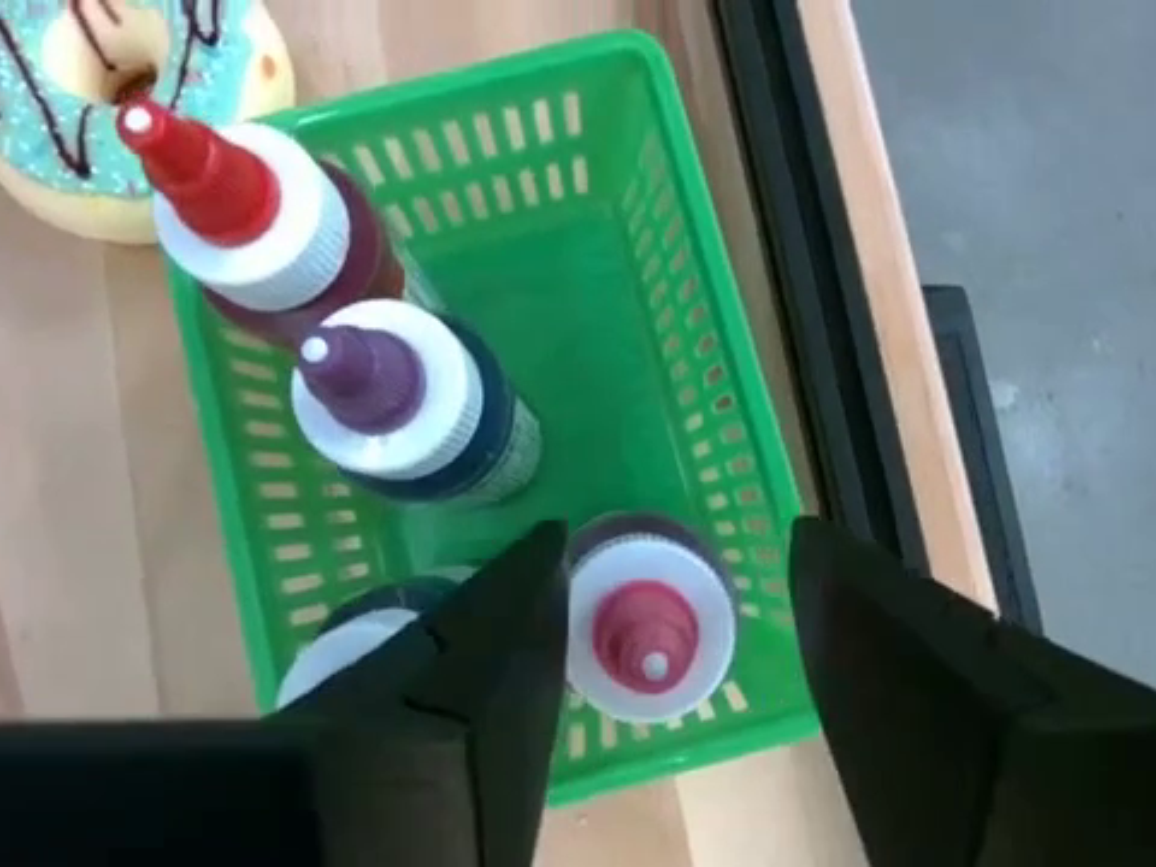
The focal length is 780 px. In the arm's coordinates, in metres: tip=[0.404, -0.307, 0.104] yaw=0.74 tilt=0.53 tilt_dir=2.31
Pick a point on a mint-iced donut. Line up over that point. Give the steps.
Mint-iced donut: at (56, 56)
Where the gripper would land: (694, 559)
Gap right in the image ≈ -0.156 m
Gap up in the image ≈ 0.125 m
Image right, in the arm's axes = (cos(yaw), sin(yaw)) = (cos(0.74), sin(0.74)) = (0.738, 0.674)
Image up, in the arm's axes = (-sin(yaw), cos(yaw)) = (-0.674, 0.738)
Move = gap right × image right + gap up × image up = -0.156 × (0.738, 0.674) + 0.125 × (-0.674, 0.738) = (-0.199, -0.013) m
New position = tip + move = (0.404, -0.307) + (-0.199, -0.013) = (0.205, -0.320) m
Length of the move = √((-0.199)² + (-0.013)²) = 0.199 m
Lined up before moving (within 0.02 m)? 0.199 ≥ 0.02, so no
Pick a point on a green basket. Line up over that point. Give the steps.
Green basket: at (521, 155)
Where the gripper would land: (694, 559)
Gap right in the image ≈ -0.036 m
Gap up in the image ≈ 0.097 m
Image right, in the arm's axes = (cos(yaw), sin(yaw)) = (cos(0.74), sin(0.74)) = (0.738, 0.674)
Image up, in the arm's axes = (-sin(yaw), cos(yaw)) = (-0.674, 0.738)
Move = gap right × image right + gap up × image up = -0.036 × (0.738, 0.674) + 0.097 × (-0.674, 0.738) = (-0.092, 0.047) m
New position = tip + move = (0.404, -0.307) + (-0.092, 0.047) = (0.312, -0.260) m
Length of the move = √((-0.092)² + 0.047²) = 0.103 m
Lined up before moving (within 0.02 m)? 0.103 ≥ 0.02, so no
